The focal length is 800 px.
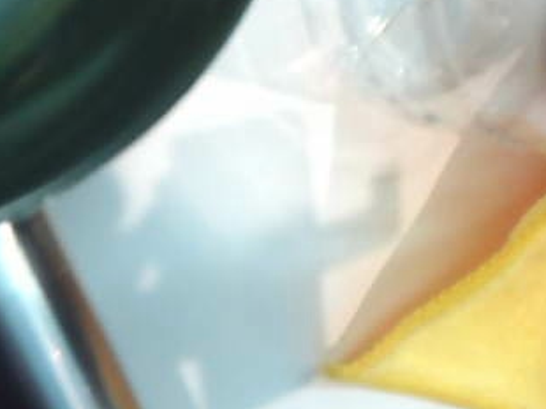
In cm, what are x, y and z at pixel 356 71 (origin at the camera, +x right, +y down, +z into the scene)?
(1.8, -2.8, 16.7)

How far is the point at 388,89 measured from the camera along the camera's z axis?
16.9 centimetres

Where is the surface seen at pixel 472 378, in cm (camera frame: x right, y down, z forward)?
(5.2, 4.5, 20.7)

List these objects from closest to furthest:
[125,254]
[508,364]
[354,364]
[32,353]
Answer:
[32,353], [125,254], [354,364], [508,364]

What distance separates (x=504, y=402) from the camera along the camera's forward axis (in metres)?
0.22

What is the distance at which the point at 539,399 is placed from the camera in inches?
8.62

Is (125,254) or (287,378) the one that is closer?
(125,254)

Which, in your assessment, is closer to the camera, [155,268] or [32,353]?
[32,353]

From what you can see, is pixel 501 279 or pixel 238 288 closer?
pixel 238 288

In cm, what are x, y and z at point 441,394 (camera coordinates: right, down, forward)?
(4.3, 4.8, 20.3)

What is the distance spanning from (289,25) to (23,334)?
0.10 meters

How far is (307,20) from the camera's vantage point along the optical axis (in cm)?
15.7

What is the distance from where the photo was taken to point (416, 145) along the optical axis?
182 mm

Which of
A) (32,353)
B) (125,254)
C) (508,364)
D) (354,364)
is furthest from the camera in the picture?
(508,364)

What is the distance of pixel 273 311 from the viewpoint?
0.560 ft

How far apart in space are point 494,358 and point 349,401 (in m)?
0.04

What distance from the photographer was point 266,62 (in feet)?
0.51

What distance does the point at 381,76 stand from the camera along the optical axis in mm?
167

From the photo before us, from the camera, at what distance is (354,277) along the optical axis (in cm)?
18.1

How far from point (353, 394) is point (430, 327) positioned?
26 millimetres

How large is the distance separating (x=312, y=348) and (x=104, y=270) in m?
0.06

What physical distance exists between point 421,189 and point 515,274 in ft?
0.11

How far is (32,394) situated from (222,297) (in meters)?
0.09
